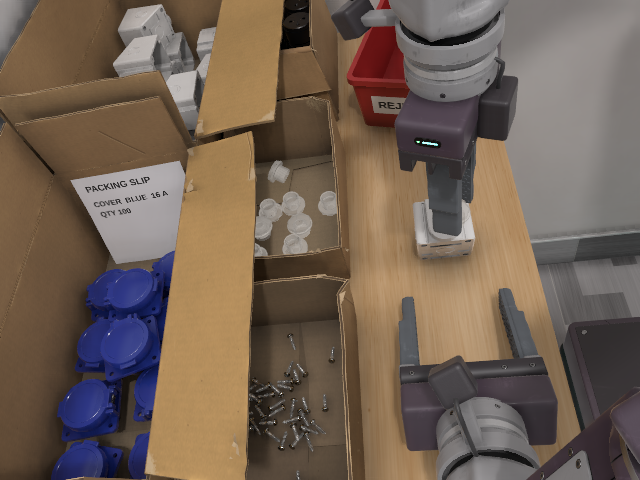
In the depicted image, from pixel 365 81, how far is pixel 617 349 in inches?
27.63

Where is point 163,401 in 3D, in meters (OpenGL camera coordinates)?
(-0.118, -0.122, -0.438)

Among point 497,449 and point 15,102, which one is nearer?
point 497,449

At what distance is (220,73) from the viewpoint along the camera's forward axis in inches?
26.73

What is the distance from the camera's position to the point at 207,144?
0.608 metres

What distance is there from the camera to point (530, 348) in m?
0.474

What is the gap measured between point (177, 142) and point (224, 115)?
0.196 feet

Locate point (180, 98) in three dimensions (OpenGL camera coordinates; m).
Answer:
(-0.169, 0.172, -0.702)

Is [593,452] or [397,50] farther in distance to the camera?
[397,50]

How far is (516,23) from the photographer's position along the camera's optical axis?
0.936m

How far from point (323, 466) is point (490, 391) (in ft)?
0.596

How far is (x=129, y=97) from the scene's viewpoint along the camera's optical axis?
57.8 centimetres

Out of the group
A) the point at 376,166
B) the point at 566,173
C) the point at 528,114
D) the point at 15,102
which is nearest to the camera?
the point at 15,102

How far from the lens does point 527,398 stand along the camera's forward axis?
41.6 cm

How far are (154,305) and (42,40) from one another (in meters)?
0.350

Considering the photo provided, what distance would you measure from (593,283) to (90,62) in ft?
3.934

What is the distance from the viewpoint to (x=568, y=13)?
0.921 m

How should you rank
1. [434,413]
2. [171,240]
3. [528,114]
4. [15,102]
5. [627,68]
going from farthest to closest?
[528,114], [627,68], [171,240], [15,102], [434,413]

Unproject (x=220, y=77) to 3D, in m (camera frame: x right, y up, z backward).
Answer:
(-0.116, 0.189, -0.674)

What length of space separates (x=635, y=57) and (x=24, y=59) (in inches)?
36.87

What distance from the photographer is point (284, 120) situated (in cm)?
72.2

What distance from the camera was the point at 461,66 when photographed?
0.370 meters

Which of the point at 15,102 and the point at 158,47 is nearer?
the point at 15,102
